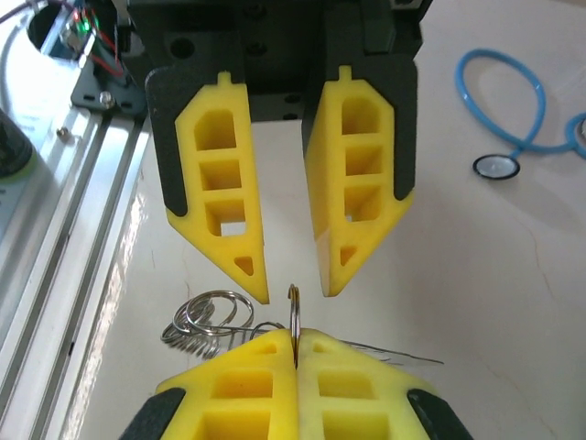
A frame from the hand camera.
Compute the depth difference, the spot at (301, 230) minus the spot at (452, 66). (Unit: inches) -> -4.5 inches
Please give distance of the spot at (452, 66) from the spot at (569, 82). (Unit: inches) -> 6.8 inches
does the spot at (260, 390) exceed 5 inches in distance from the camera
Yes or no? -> No
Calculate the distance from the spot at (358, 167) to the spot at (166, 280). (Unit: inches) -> 9.4 inches
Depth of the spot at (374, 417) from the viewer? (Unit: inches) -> 2.3 inches
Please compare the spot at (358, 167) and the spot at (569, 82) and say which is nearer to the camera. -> The spot at (358, 167)
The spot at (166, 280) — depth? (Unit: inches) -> 11.9 inches
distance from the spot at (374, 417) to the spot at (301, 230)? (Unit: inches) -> 11.0 inches
